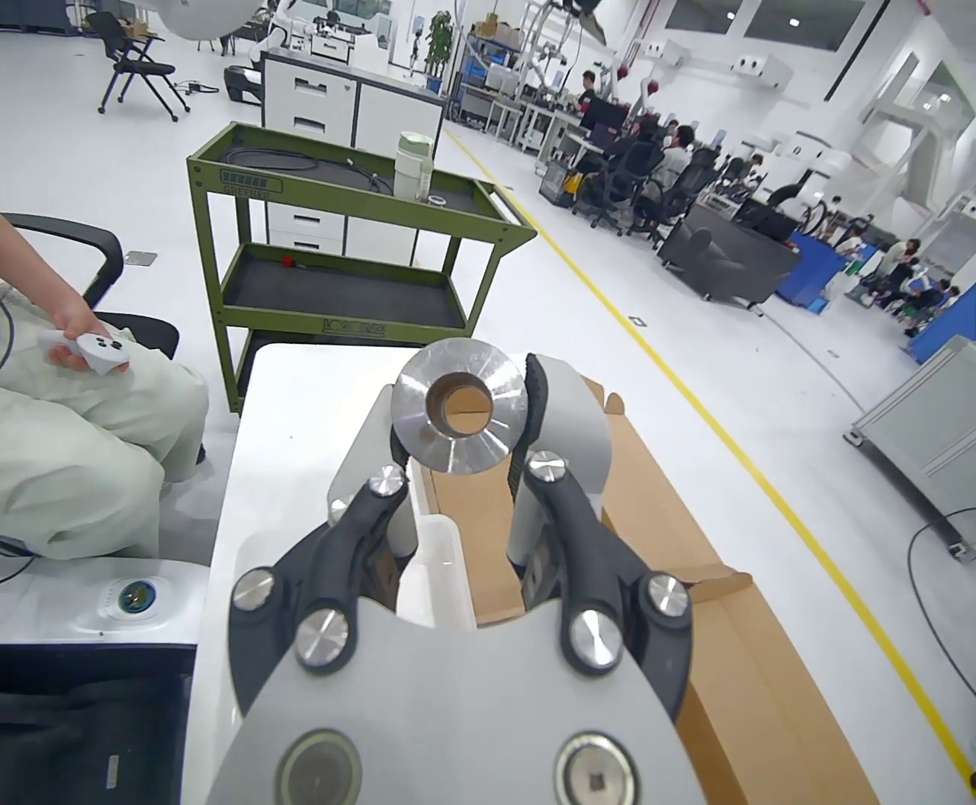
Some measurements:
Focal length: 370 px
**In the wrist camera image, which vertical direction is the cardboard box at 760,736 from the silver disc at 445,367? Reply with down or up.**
down

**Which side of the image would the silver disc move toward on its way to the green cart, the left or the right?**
left

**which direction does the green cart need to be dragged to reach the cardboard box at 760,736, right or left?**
right

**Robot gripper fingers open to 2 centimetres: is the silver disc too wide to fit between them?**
yes

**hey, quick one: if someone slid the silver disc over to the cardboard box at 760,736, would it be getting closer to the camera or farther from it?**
farther

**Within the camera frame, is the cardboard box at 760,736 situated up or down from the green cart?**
down

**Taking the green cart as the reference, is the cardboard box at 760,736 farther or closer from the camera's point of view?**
closer

